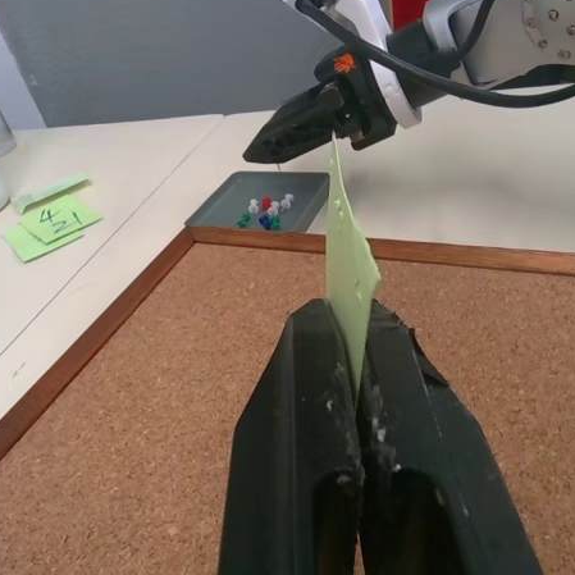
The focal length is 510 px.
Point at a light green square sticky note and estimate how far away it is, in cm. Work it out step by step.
Pixel: (67, 215)
Endpoints: (28, 231), (86, 206)
Apparent size = sqrt((86 - 28)**2 + (231 - 206)**2) = 63 px
True size ~ 5.4 cm
Distance from the camera = focal length * true size / apparent size = 510 * 5.4 / 63 = 43.7 cm
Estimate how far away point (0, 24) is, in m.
0.81
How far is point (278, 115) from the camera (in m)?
0.34
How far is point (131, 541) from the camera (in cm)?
18.3
